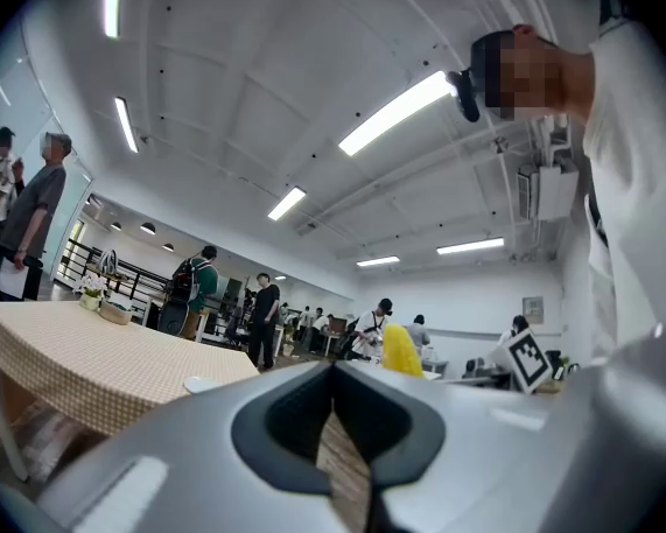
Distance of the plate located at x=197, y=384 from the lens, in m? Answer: 0.470 m.
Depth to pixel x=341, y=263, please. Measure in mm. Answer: 5703 mm.
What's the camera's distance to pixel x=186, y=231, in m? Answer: 3.082 m.
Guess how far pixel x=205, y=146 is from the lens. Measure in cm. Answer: 263.7 cm.
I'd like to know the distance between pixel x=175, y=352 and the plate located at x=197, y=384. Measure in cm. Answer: 33.4 cm.
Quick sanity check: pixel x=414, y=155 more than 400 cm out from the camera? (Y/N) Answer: N.
